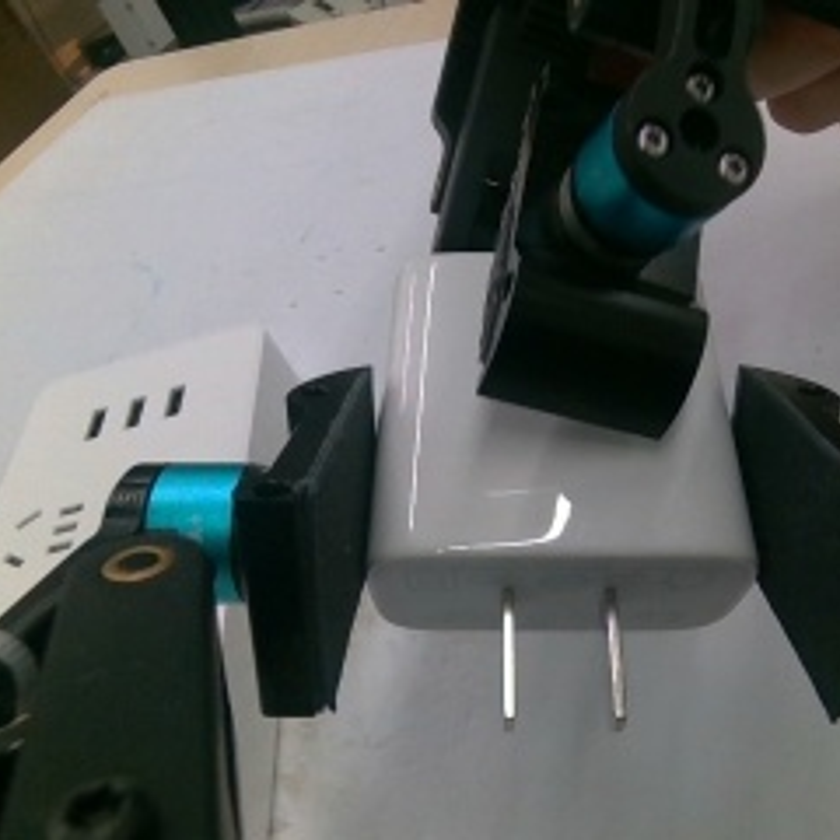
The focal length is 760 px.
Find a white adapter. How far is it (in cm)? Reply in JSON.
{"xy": [544, 512], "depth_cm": 8.2}
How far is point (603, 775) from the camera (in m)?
0.16
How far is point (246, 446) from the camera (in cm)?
21.7
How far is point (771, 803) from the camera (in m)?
0.15
